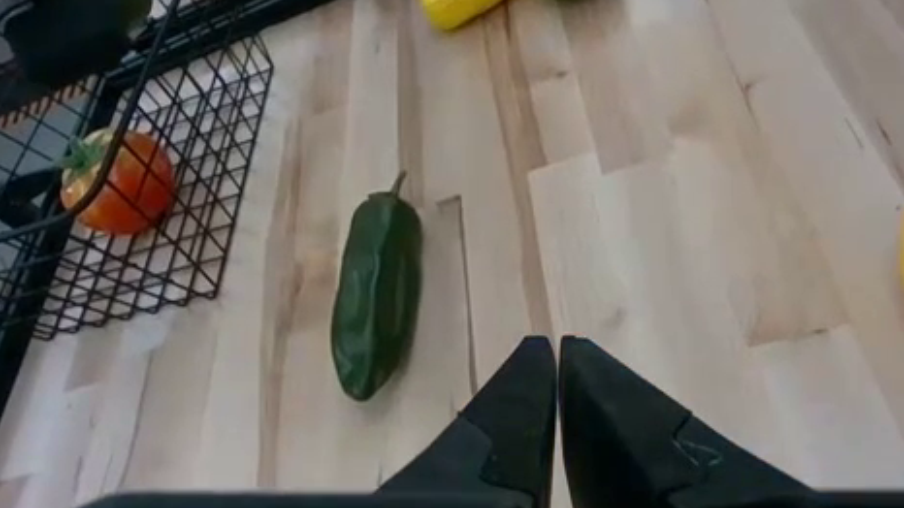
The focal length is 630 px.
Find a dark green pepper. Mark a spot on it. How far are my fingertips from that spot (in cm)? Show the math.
Where the fingertips would meet: pixel (556, 362), depth ~ 11.0 cm
Dark green pepper: pixel (375, 291), depth ~ 33.9 cm
Forward = object depth - fingertip depth = 33.9 - 11.0 = 22.9 cm
Right of the fingertips ~ -7.6 cm
Down from the fingertips ~ 0.2 cm
Total distance = sqrt(forward**2 + right**2 + down**2) = sqrt(22.9**2 + (-7.6)**2 + 0.2**2) = 24.1 cm
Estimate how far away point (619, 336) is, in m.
0.308
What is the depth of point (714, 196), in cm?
32.9
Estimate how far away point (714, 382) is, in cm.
28.0
